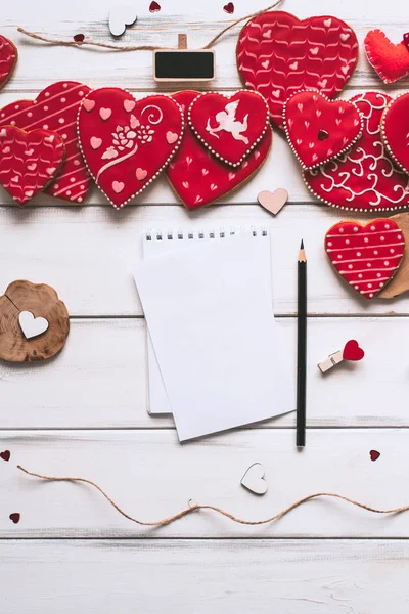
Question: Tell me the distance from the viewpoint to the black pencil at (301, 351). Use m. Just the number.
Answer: 0.703

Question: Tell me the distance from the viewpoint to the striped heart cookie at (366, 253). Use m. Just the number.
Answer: 0.697

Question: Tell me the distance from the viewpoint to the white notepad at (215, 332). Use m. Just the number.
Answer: 0.705

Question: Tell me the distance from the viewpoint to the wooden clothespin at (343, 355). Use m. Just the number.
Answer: 0.705

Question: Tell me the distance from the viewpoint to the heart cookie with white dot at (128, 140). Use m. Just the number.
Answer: 0.690

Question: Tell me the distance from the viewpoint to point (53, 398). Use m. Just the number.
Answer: 0.715

